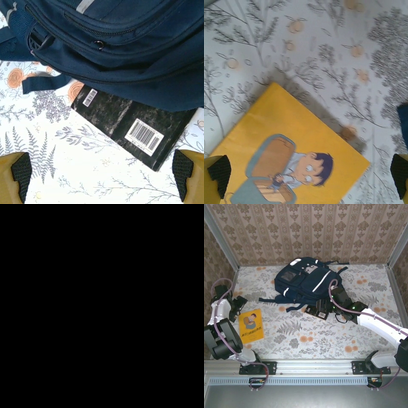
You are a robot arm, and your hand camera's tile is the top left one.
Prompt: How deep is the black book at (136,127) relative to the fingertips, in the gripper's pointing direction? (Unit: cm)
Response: 12.2 centimetres

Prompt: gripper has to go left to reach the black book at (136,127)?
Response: no

